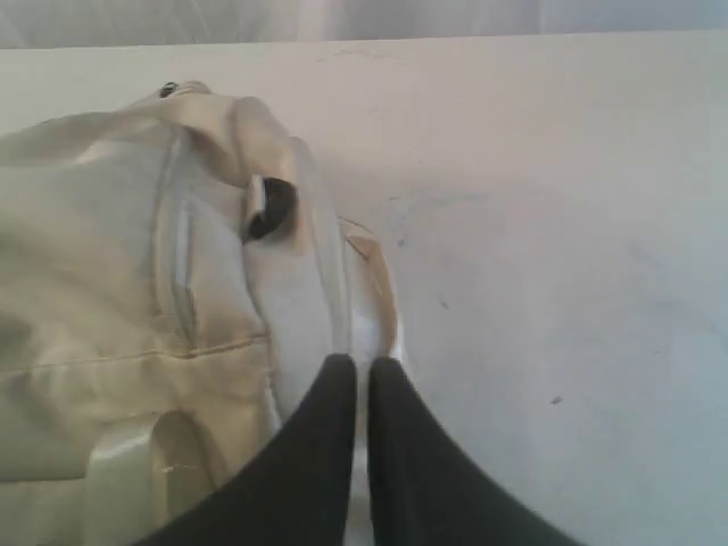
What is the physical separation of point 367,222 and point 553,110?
0.210m

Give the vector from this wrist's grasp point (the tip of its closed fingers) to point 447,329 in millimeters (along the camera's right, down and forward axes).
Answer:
(62, 27, 288)

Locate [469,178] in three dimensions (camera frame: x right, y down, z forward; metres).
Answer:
(0.095, -0.062, 0.499)

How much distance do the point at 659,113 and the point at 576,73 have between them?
0.306ft

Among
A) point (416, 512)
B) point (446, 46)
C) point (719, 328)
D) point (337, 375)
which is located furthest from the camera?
point (446, 46)

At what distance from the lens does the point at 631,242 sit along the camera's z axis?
1.397ft

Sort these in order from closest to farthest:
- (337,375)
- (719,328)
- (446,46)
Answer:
1. (337,375)
2. (719,328)
3. (446,46)

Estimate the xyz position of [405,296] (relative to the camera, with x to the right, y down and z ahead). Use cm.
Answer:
(3.3, 3.7, 43.3)

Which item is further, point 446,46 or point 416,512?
point 446,46

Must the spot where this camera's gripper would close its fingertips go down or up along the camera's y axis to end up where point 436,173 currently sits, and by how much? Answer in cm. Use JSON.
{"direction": "up", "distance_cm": 10.0}

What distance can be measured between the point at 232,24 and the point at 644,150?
1.708ft

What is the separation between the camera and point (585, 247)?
1.413ft

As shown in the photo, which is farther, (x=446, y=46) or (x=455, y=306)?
(x=446, y=46)

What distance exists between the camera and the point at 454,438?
35.4cm

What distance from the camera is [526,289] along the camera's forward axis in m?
0.418

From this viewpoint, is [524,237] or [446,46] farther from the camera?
[446,46]

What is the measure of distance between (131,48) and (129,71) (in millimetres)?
53

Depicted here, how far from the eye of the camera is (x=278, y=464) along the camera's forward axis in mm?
77

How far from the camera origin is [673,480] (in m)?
0.321

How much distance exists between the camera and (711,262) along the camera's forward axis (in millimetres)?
403

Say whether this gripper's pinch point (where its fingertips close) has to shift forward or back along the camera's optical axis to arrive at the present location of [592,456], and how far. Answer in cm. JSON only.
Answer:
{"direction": "forward", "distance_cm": 21.5}

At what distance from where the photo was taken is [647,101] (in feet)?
1.694

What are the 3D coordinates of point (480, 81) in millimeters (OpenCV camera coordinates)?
(122, -172, 581)

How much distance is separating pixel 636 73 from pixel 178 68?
53.2cm

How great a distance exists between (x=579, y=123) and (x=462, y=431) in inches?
12.25

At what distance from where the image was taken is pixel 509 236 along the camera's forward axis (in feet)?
1.480

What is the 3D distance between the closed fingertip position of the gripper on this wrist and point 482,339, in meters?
0.293
